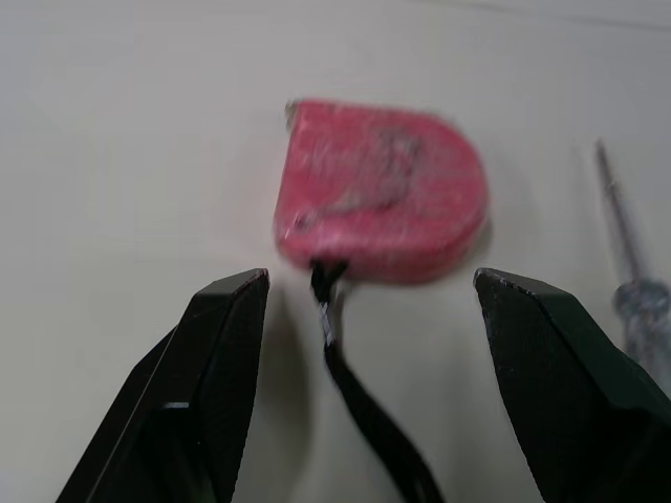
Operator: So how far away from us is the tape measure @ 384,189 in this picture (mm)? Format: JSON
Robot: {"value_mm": 114}
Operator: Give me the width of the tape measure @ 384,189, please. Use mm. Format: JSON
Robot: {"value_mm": 59}
